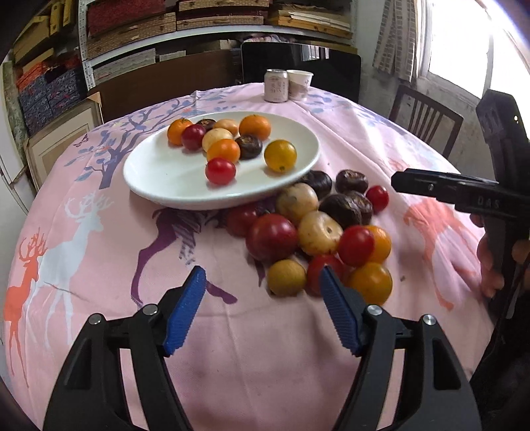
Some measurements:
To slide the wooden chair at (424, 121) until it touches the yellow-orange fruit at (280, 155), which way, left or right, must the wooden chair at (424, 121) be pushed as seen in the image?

left

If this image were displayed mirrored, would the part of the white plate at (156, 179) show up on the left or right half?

right

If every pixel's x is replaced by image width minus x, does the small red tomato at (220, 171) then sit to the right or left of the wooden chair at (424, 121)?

right

